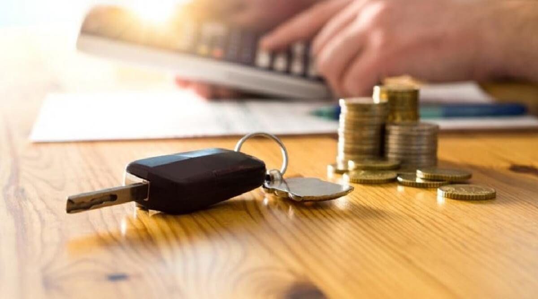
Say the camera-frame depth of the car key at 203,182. 45 centimetres.
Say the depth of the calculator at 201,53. 84 centimetres.
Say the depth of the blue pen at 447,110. 75 centimetres.
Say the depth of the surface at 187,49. 84 centimetres.
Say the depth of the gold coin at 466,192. 48 centimetres.
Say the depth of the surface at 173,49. 83 centimetres.
